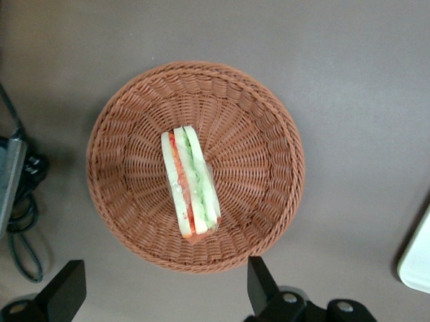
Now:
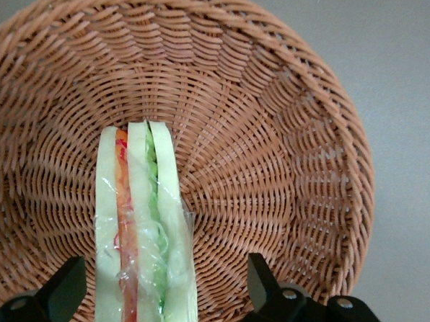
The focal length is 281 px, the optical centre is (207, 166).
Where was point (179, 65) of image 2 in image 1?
[193, 95]
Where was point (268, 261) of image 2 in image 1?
[260, 193]
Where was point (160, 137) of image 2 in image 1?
[190, 133]
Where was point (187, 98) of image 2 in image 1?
[200, 110]
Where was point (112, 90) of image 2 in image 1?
[162, 113]
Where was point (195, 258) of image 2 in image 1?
[218, 194]
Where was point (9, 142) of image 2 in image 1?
[116, 148]
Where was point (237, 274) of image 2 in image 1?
[244, 202]
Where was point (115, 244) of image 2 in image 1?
[178, 182]
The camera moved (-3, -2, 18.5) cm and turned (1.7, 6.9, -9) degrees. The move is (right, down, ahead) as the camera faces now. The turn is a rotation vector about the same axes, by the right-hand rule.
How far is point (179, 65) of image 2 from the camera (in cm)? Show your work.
Same point in image 1: (193, 95)
Lens distortion: small
Corrected for the turn = (193, 95) rotated by (-1.7, -6.9, 9) degrees = (170, 99)
Disparity in y = 99 − 65 = 34 px
Pixels from centre = 99 − 166 = -67 px
Depth = (focal length × move down − pixels from centre × move ahead) ÷ disparity = (281 × (-2) − (-67) × 18.5) ÷ 34 = (-562 − (-1239.5)) ÷ 34 = 677.5 ÷ 34 = 19.9 cm
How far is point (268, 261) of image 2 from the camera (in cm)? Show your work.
Same point in image 1: (260, 193)
Lens distortion: small
Corrected for the turn = (260, 193) rotated by (-1.7, -6.9, 9) degrees = (220, 206)
Disparity in y = 206 − 261 = -55 px
Pixels from centre = 206 − 166 = 40 px
Depth = (focal length × move down − pixels from centre × move ahead) ÷ disparity = (281 × (-2) − 40 × 18.5) ÷ (-55) = (-562 − 740) ÷ (-55) = -1302 ÷ (-55) = 23.7 cm
